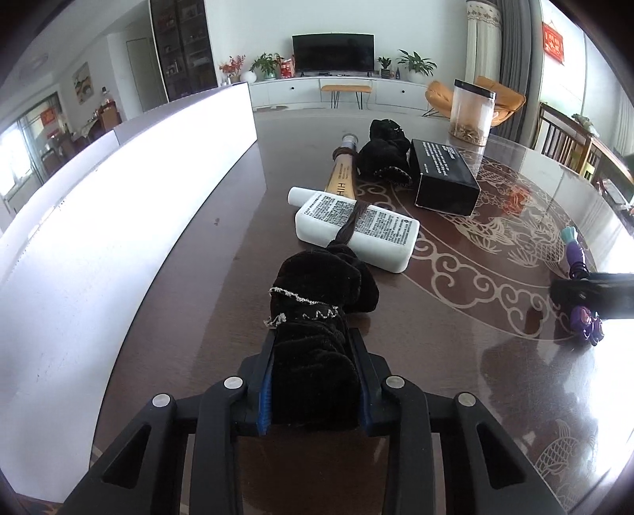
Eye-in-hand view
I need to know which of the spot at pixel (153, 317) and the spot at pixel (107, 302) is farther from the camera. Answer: The spot at pixel (153, 317), it's more distant.
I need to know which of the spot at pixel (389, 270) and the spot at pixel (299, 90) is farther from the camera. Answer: The spot at pixel (299, 90), it's more distant.
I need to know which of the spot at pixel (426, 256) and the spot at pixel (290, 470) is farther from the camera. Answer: The spot at pixel (426, 256), it's more distant.
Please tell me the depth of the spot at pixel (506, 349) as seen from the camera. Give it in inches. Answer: The spot at pixel (506, 349) sits about 4.5 inches away.
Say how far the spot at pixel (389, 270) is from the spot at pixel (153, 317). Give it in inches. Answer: Approximately 6.7 inches.
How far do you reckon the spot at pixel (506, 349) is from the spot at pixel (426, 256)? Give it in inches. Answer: I'd say 3.5 inches.
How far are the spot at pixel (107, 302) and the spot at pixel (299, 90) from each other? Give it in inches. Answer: Just about 113.3 inches.
